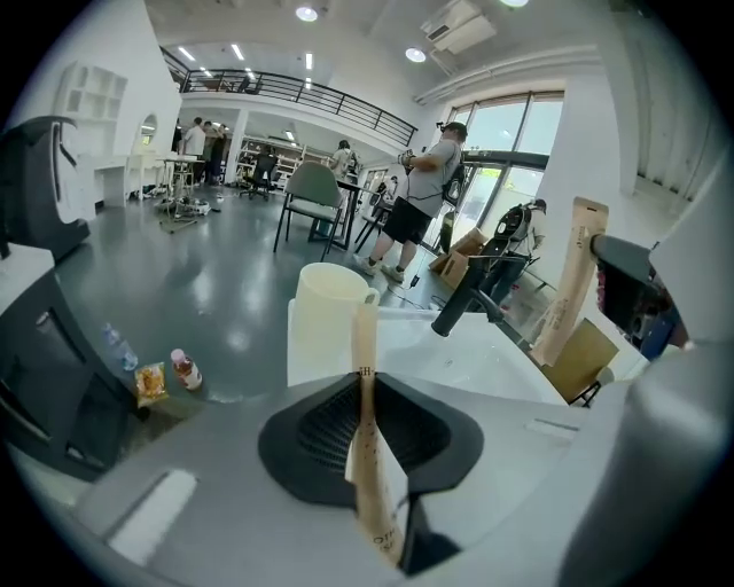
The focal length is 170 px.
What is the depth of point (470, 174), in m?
3.206
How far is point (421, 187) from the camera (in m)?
1.335
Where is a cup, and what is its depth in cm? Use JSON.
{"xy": [327, 312], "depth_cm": 18.0}
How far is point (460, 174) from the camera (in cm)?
125.3
